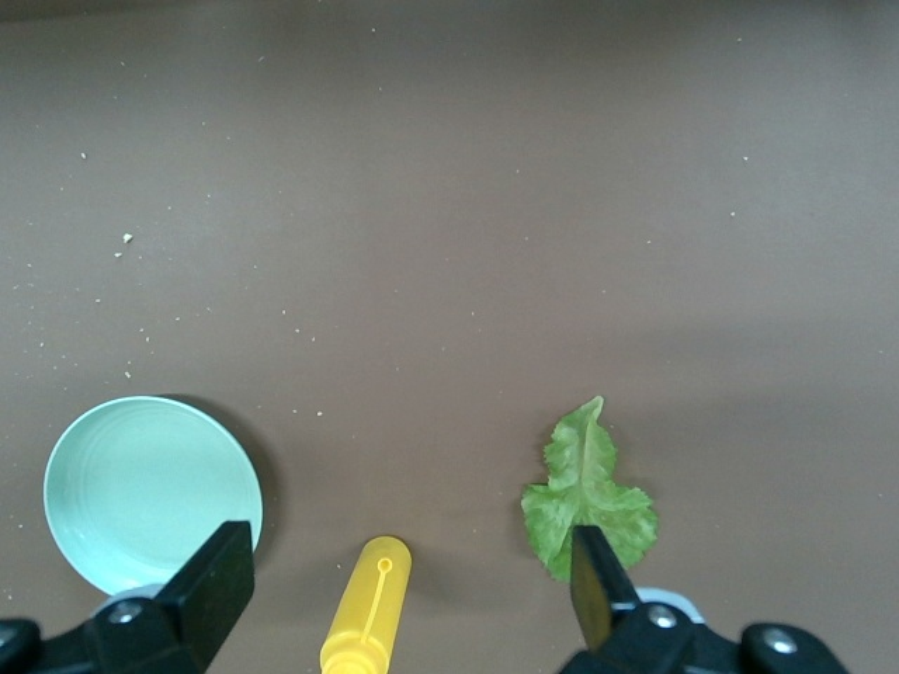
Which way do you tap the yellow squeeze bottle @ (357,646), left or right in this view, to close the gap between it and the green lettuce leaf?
Right

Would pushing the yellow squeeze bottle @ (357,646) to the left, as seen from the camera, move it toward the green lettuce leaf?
No

